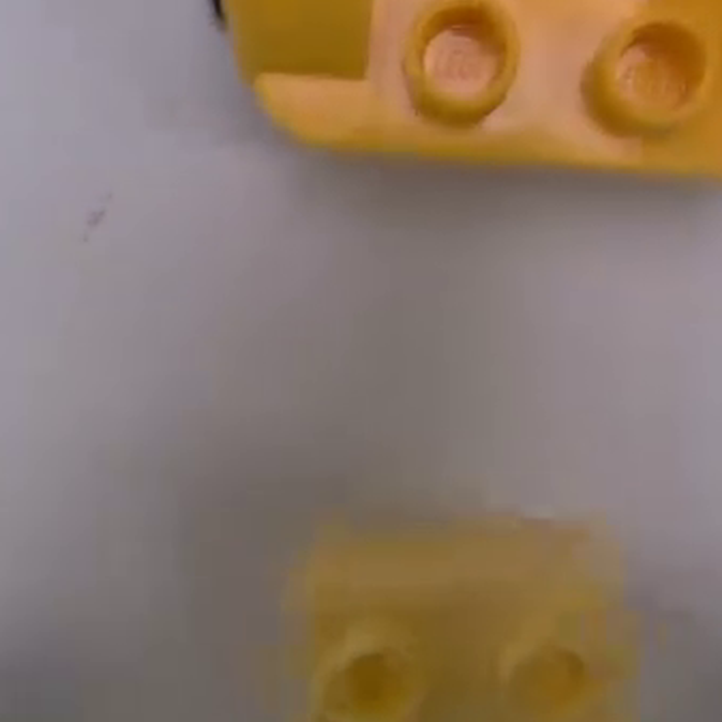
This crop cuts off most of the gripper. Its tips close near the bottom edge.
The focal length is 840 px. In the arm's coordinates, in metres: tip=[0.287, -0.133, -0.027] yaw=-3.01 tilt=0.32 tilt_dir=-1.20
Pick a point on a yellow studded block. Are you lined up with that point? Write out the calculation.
Yellow studded block: pixel (470, 714)
Spot straight below the gripper: (371, 716)
Offset right in the image ≈ 0.011 m
Offset up in the image ≈ 0.006 m
Image right, in the arm's axes = (cos(yaw), sin(yaw)) = (cos(-3.01), sin(-3.01)) = (-0.991, -0.131)
Image up, in the arm's axes = (-sin(yaw), cos(yaw)) = (0.131, -0.991)
Move = offset right × image right + offset up × image up = 0.011 × (-0.991, -0.131) + 0.006 × (0.131, -0.991) = (-0.010, -0.007) m
New position = tip + move = (0.287, -0.133) + (-0.010, -0.007) = (0.277, -0.140) m
Distance to move = √((-0.010)² + (-0.007)²) = 0.012 m
Lined up (within 0.02 m)? 0.012 < 0.02, so yes
